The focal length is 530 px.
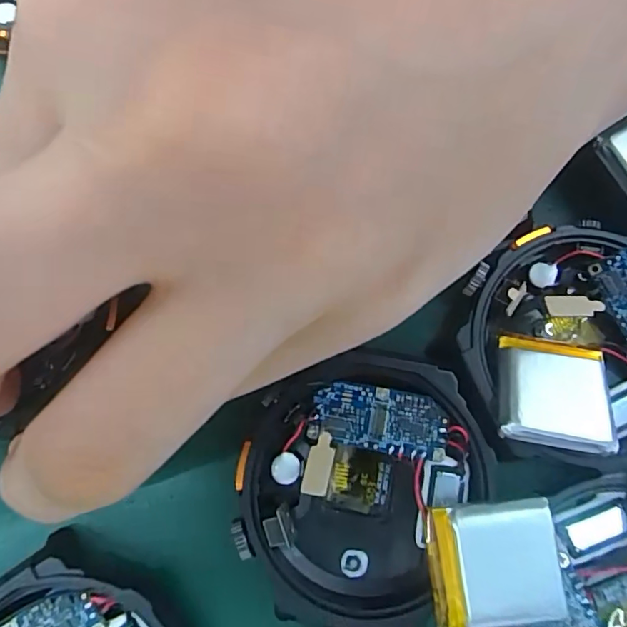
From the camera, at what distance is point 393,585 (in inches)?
4.15

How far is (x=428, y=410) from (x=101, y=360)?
64 millimetres

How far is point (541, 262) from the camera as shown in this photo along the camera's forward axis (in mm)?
113

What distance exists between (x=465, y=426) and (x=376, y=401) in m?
0.018

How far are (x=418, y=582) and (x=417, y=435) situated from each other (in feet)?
0.089

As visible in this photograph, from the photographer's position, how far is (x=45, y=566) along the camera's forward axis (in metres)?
0.104

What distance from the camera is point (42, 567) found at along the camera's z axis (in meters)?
0.104

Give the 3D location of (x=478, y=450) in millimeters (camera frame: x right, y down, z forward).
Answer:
(32, 27, 104)

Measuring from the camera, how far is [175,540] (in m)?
0.120

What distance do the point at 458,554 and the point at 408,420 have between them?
0.083 feet

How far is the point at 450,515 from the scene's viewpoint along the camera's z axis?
98 millimetres

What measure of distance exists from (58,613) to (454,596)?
73 millimetres

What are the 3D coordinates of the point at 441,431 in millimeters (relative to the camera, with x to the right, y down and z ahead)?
(26, 24, 107)

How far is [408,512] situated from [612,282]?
64mm

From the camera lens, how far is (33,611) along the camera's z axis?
0.105 meters

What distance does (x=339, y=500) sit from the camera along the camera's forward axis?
110 millimetres

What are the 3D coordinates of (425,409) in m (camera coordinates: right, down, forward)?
(0.023, 0.019, 0.107)

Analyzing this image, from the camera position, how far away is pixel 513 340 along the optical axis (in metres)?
0.110
